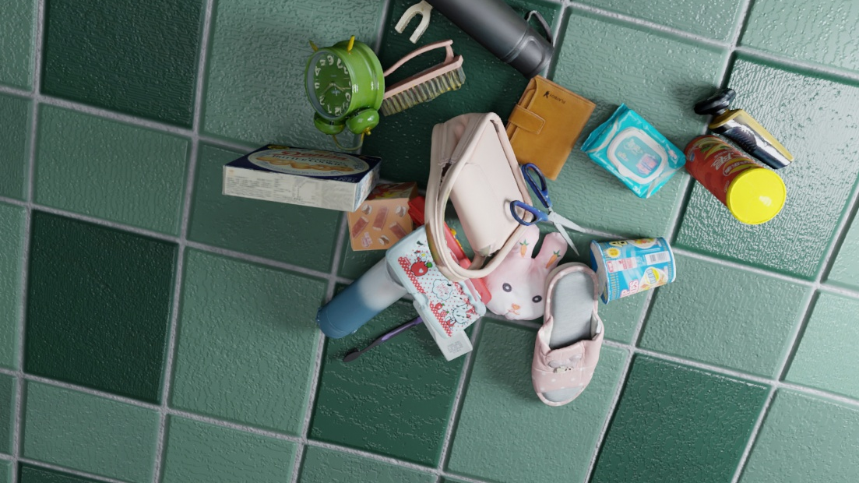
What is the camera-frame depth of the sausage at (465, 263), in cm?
113.6
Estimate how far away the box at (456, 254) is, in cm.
103.4
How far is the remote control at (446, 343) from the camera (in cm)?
116.0
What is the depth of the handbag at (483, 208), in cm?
98.2
